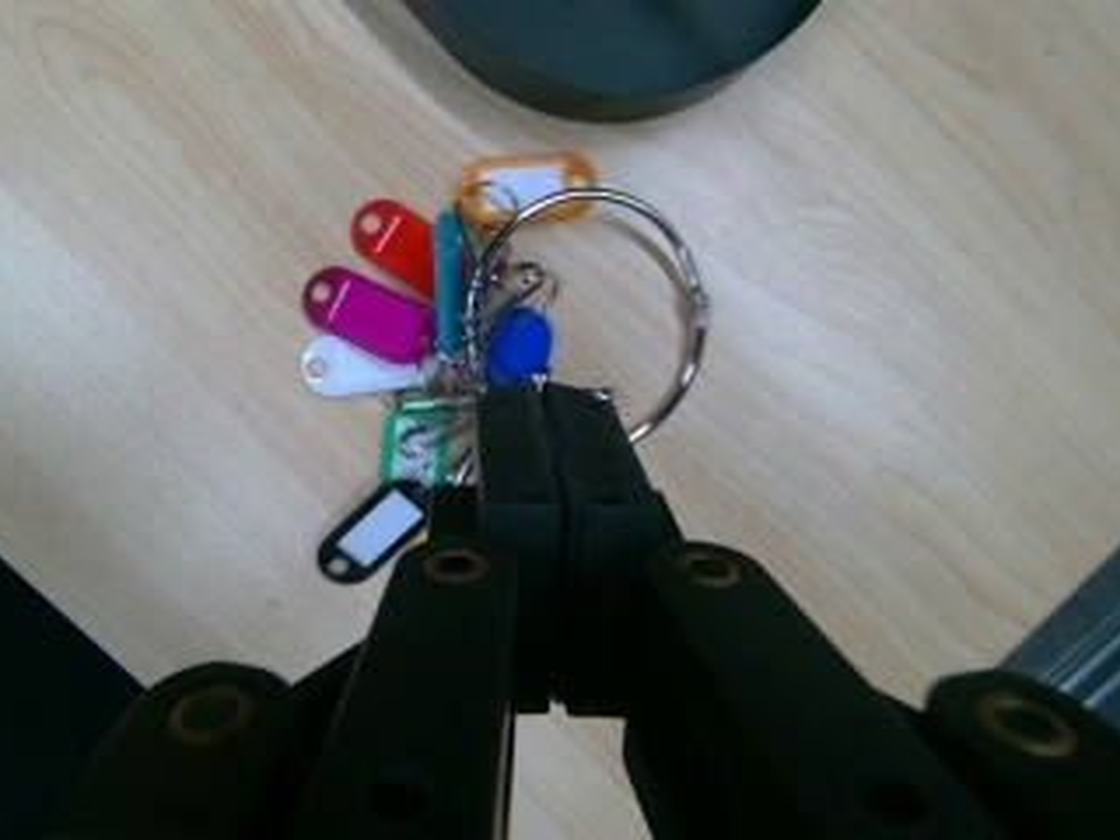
Prompt: How wide do my fingers need to spread to hold the tags?
a. 7.5 cm b. 3.9 cm c. 1.0 cm d. 2.0 cm
Response: d. 2.0 cm

Prompt: Give me a length estimate for the tags.
a. 9.9 cm b. 20.6 cm c. 4.8 cm d. 42.8 cm
Response: c. 4.8 cm

Prompt: What's the depth of the tags in this frame?
a. 12.0 cm b. 25.8 cm
Response: b. 25.8 cm

